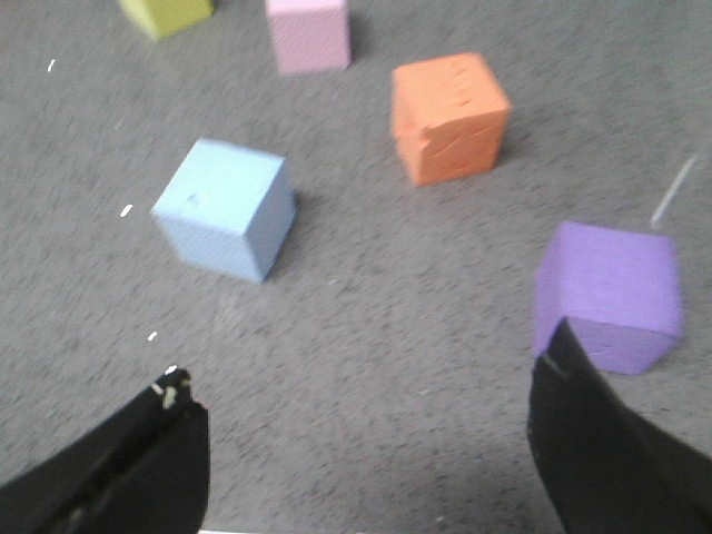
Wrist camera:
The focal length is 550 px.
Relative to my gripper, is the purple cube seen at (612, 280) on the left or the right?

right

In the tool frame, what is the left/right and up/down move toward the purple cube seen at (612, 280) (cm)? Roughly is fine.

right 13, then down 4

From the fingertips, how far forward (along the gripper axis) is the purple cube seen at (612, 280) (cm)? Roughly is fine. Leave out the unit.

17

